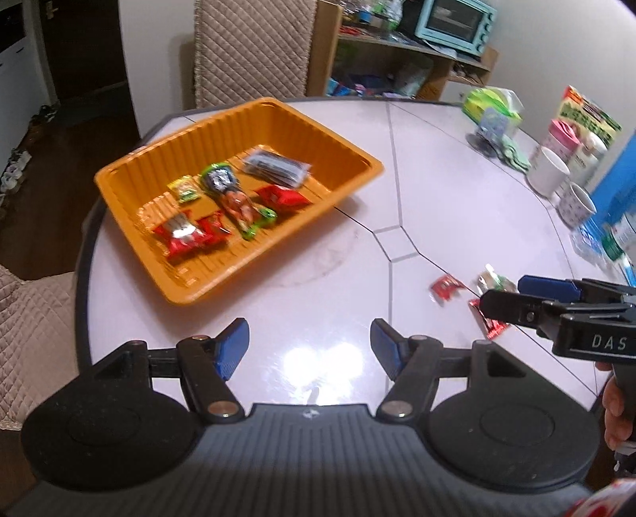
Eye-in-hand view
(1) Please report the distance between the lens and pixel (485, 76). Give it in centimetres.
Solution: It's about 113.5 cm away.
(2) Please report the distance between the lens and pixel (470, 148). Give it in centimetres.
Solution: It's about 55.1 cm away.
(3) Please report the distance between the lens and pixel (322, 259). Give it in centimetres.
Solution: It's about 32.9 cm away.
(4) Please report the distance between the lens and pixel (152, 103). Give it in centimetres.
Solution: It's about 111.7 cm away.
